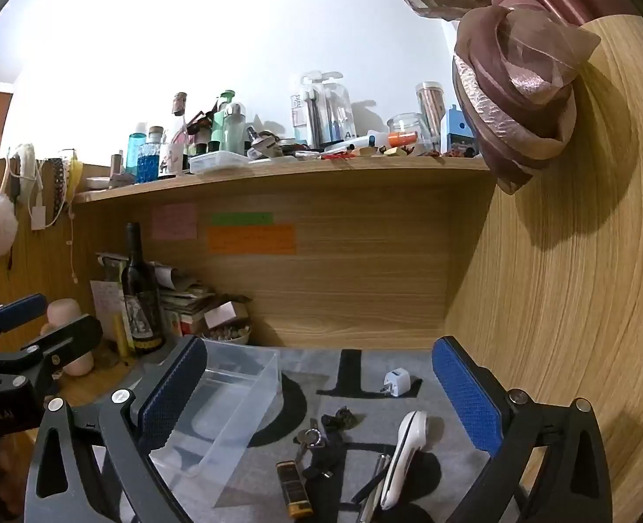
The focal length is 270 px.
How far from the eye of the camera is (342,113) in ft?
1.508

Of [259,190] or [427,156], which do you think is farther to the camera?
[259,190]

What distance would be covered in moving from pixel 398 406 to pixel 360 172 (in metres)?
0.338

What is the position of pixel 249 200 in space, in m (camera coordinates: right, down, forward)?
(-0.153, -0.130, 0.550)

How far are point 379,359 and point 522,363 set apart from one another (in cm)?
29.4

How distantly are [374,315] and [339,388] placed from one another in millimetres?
189

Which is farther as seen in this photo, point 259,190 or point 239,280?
point 239,280

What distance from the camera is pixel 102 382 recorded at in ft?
1.157

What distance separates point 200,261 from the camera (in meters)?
0.590

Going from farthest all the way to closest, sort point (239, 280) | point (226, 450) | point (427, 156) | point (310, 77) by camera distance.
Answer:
point (239, 280), point (310, 77), point (427, 156), point (226, 450)

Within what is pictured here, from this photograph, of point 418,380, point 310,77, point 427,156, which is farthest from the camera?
point 310,77

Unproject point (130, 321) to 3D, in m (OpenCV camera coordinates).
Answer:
(-0.365, 0.114, 0.414)

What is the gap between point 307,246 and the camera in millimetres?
550

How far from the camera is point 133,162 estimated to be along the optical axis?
0.450 m

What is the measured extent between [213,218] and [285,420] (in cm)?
44.1

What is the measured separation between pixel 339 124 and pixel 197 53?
19.34 inches

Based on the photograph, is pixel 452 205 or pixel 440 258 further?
pixel 440 258

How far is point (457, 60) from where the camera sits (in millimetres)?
132

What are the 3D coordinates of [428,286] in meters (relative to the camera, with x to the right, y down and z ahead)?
(0.219, 0.051, 0.525)

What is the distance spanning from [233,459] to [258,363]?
18.2 cm

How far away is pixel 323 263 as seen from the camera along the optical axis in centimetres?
55.1

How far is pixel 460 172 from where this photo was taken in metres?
0.311

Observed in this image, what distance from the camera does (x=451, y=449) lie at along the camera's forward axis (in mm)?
246
